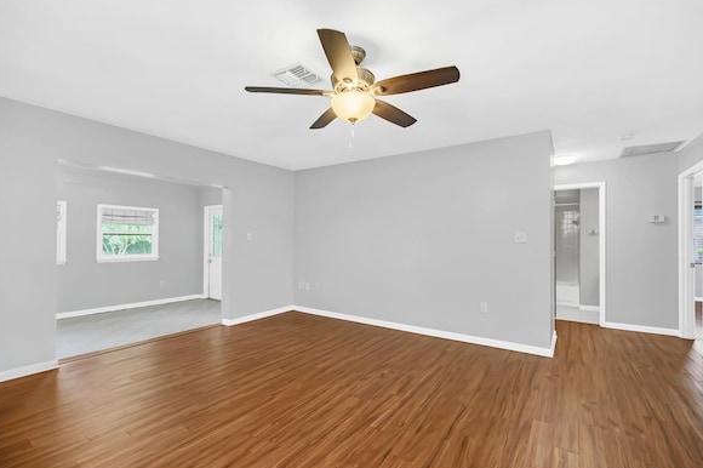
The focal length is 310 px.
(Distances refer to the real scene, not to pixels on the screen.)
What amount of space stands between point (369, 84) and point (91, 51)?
6.32 ft

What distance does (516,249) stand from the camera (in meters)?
3.78

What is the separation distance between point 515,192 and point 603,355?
2.13 metres

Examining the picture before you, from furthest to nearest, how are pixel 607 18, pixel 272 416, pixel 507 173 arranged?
pixel 507 173 → pixel 272 416 → pixel 607 18

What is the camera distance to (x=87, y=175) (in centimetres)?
555

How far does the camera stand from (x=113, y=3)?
68.1 inches

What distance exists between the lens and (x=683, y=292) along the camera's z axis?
413 centimetres

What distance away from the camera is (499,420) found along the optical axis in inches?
90.4

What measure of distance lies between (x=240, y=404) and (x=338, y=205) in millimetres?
3516

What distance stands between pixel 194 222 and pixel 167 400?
524cm

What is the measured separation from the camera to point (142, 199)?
6.24 metres

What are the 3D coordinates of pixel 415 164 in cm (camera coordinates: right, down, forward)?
(94, -102, 460)

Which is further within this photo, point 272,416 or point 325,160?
point 325,160

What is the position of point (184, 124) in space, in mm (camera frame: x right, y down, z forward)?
(-1867, -1228, 3535)

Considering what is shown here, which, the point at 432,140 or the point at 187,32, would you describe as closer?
the point at 187,32

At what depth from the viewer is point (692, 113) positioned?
3.05 m

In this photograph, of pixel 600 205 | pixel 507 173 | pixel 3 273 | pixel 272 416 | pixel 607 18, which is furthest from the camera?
pixel 600 205

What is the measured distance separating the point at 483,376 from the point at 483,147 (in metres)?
2.75

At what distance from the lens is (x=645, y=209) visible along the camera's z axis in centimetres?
446

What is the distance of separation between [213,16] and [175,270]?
6083mm

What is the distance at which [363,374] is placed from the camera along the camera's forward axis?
311 cm

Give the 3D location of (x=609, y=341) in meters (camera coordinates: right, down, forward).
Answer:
(3.40, 1.42, 4.05)

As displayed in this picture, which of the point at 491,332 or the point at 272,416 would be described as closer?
the point at 272,416
